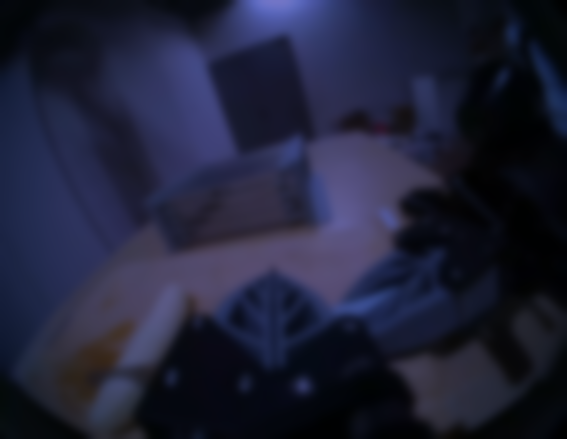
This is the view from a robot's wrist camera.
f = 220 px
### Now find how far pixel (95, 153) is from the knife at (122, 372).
1.97 m

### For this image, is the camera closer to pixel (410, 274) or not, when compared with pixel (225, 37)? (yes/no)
yes

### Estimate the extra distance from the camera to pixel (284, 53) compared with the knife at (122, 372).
3.33 m

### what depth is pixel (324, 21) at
3.08 m

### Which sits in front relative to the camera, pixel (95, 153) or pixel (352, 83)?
pixel (95, 153)

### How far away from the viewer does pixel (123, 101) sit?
1.56 m

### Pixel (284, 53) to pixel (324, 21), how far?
0.87 m

